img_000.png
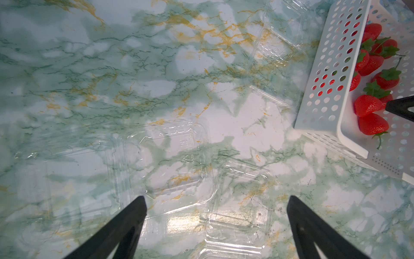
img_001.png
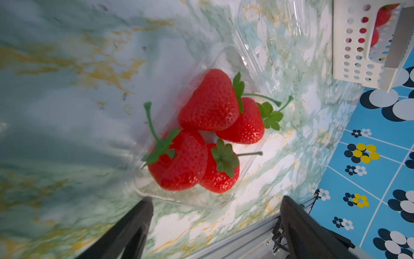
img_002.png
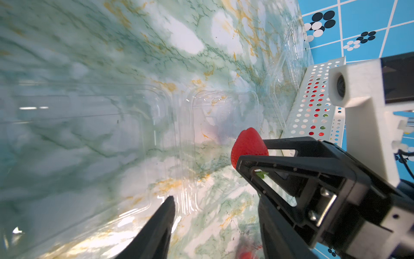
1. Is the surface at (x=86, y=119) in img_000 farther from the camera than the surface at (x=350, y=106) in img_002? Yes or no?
yes
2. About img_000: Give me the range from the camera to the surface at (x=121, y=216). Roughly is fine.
74 mm
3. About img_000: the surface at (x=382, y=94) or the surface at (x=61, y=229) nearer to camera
the surface at (x=61, y=229)
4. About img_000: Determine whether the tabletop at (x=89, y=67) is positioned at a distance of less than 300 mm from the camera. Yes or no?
yes
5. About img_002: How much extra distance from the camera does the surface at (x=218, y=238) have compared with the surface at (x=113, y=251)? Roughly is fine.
80 mm
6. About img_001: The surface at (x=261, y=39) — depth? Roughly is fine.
142 mm
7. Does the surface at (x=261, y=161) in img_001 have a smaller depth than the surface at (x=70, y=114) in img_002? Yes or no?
no
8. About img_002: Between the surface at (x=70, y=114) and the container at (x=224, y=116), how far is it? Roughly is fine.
136 mm
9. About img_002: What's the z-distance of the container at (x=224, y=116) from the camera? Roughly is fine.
180 mm
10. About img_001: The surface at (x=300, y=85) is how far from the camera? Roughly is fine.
223 mm
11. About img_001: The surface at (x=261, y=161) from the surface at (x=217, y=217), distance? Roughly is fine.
97 mm
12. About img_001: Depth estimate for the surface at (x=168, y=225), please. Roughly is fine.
145 mm
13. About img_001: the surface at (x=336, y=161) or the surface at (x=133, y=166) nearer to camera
the surface at (x=133, y=166)
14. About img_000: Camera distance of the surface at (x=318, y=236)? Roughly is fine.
68 mm
